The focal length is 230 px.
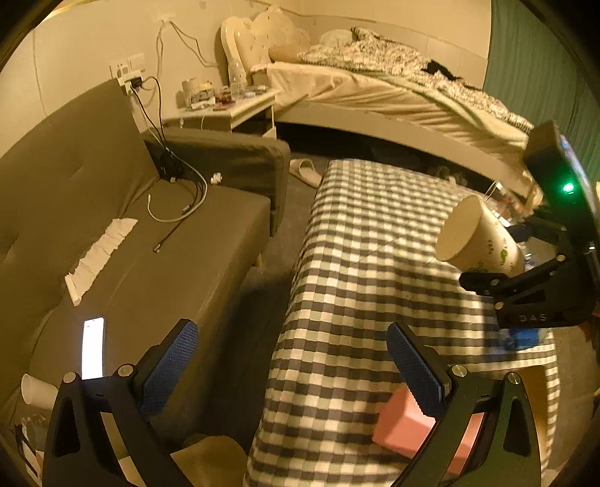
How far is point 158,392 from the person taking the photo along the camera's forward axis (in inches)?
2.54

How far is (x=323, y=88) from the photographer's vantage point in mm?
984

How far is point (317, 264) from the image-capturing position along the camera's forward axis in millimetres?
235

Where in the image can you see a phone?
(92,348)

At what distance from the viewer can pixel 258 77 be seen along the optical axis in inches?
40.37

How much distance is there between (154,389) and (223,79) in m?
1.51

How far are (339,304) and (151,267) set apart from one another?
1.549ft

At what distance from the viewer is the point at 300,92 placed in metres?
1.03

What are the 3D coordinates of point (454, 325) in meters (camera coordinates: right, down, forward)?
(0.170, 0.072, 0.189)

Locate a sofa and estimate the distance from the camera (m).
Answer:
[112,239], 0.528 m

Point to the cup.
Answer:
[476, 239]

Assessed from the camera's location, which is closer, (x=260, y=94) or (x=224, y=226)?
(x=224, y=226)

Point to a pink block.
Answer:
(416, 430)

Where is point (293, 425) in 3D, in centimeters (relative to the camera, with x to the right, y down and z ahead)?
(0.1, 13.0, 14.3)

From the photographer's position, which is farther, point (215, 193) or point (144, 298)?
point (215, 193)

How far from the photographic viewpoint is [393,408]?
12.7 centimetres

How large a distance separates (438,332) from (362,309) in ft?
0.28

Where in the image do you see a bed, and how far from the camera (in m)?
(394, 93), 0.870 m

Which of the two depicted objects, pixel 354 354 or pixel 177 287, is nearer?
pixel 354 354

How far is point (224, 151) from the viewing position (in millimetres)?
609

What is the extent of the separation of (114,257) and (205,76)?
105.2 cm

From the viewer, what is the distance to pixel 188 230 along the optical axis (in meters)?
0.56
